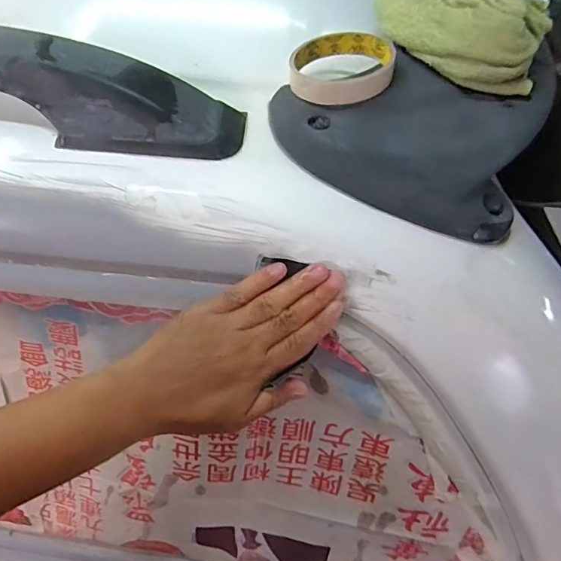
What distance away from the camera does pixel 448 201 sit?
347 millimetres

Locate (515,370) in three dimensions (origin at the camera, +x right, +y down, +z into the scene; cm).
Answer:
(19.8, 7.7, 40.2)

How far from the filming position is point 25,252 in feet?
1.185

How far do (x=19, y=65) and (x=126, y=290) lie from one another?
19.5cm

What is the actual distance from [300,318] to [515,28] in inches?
10.18

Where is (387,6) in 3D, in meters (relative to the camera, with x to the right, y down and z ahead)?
(0.098, -0.256, 0.434)

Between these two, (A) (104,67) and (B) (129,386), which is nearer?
(B) (129,386)

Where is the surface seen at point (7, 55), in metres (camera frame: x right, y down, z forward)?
(-0.215, -0.177, 0.333)

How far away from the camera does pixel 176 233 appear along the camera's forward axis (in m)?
0.352

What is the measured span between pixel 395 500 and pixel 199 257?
332 millimetres

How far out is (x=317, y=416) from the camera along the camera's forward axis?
44.7 cm

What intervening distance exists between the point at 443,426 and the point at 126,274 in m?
0.311

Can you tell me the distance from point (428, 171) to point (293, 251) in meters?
0.114

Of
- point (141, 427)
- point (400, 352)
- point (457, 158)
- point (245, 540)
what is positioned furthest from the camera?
point (245, 540)

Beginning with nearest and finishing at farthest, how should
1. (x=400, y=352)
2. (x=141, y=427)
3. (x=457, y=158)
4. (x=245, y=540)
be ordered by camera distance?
(x=141, y=427), (x=457, y=158), (x=400, y=352), (x=245, y=540)

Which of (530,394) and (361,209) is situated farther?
(530,394)

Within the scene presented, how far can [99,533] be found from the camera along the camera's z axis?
1.826 feet

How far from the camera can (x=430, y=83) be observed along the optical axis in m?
0.376

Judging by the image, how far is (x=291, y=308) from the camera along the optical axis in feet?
1.136

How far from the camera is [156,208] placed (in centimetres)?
34.8

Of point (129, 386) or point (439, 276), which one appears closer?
point (129, 386)

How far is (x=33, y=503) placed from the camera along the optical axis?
21.66 inches

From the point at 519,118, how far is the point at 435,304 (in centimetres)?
15.4
